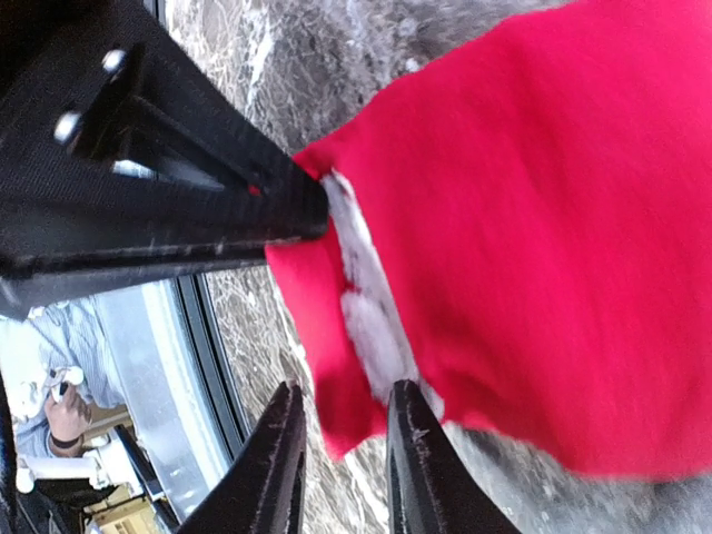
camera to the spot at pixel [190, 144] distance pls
0.087 m, roughly.

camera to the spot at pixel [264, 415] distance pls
0.065 m, roughly.

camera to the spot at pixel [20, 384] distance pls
0.643 m, roughly.

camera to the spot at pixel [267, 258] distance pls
0.093 m, roughly.

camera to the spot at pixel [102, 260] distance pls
0.067 m, roughly.

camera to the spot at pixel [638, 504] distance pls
0.055 m, roughly.

